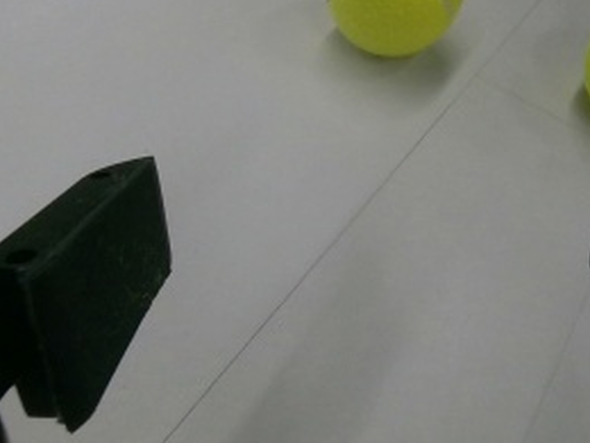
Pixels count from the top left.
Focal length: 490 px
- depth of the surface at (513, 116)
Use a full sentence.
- The range from the camera to the surface at (513, 116) is 23.3 centimeters.
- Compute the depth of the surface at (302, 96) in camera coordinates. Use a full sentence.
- The surface at (302, 96) sits 23.6 centimeters from the camera.
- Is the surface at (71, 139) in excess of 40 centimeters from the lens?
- no
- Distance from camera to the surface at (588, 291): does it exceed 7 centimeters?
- yes
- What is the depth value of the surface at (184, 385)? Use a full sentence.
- The surface at (184, 385) has a depth from the camera of 16.1 centimeters.
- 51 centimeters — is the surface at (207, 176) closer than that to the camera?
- yes
